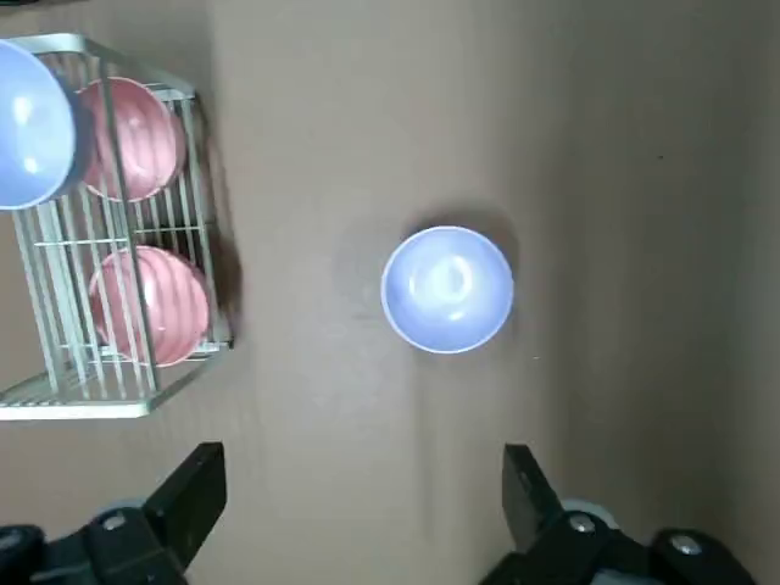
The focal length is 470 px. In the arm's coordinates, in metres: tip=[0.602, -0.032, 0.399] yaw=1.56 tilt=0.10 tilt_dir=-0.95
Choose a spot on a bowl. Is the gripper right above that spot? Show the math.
Bowl: at (447, 287)
Going straight down, the gripper lands at: (418, 280)
Offset right in the picture ≈ 0.033 m
Offset up in the picture ≈ -0.007 m
Picture right, in the arm's axes = (cos(yaw), sin(yaw)) = (cos(1.56), sin(1.56)) = (0.011, 1.000)
Picture up, in the arm's axes = (-sin(yaw), cos(yaw)) = (-1.000, 0.011)
Move = offset right × picture right + offset up × picture up = 0.033 × (0.011, 1.000) + (-0.007) × (-1.000, 0.011) = (0.007, 0.033) m
Goal = tip + move = (0.602, -0.032) + (0.007, 0.033) = (0.609, 0.001) m
Distance to move = √(0.007² + 0.033²) = 0.034 m
Lined up (within 0.02 m)? 0.034 ≥ 0.02, so no
